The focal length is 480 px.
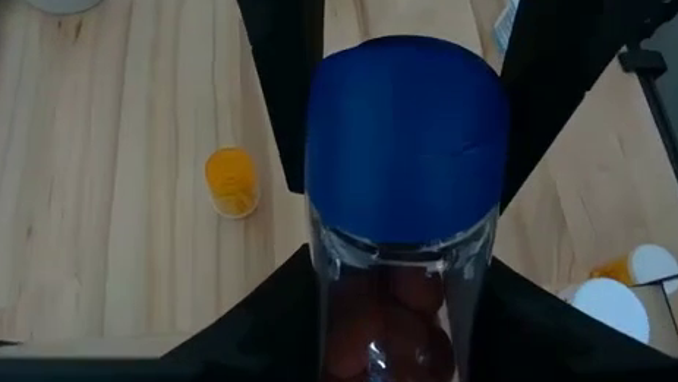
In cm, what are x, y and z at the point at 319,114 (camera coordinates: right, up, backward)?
(-0.3, 1.3, -8.3)

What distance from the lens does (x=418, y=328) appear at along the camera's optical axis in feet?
0.27

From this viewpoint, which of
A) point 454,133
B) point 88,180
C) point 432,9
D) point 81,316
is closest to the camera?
point 454,133

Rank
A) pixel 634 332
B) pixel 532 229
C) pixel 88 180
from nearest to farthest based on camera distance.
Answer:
pixel 634 332 < pixel 88 180 < pixel 532 229

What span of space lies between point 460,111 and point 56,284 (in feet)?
1.38

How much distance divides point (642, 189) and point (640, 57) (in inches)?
6.76

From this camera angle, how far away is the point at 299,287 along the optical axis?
0.265 ft

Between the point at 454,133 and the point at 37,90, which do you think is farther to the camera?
the point at 37,90

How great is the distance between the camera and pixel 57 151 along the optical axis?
439mm

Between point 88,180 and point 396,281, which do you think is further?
point 88,180

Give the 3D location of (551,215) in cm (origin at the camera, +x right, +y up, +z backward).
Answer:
(21.6, -2.5, -47.7)

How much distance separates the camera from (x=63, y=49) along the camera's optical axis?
1.565 feet

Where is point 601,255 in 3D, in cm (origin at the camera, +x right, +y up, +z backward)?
(26.3, -6.5, -46.8)

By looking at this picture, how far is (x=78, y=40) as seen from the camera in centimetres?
48.3

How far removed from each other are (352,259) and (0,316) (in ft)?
1.38

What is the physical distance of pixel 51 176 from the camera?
1.413ft

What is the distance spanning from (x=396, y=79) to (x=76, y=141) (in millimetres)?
447

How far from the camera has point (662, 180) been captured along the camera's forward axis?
1.668 feet

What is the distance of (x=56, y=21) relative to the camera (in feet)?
1.60

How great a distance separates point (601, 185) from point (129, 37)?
519 millimetres

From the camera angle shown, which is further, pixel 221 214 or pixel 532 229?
pixel 532 229

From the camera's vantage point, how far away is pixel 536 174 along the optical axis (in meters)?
0.49
